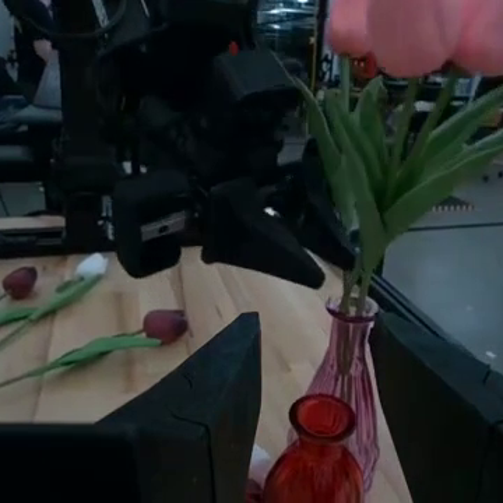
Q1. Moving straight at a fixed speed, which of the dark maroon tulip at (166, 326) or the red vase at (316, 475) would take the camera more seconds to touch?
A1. The dark maroon tulip.

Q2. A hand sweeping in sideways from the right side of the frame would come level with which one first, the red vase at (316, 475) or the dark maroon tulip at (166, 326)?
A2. The red vase.

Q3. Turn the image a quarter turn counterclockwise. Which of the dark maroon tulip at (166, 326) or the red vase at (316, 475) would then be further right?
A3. The red vase.

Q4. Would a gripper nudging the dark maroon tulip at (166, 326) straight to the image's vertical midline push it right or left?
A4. Right.

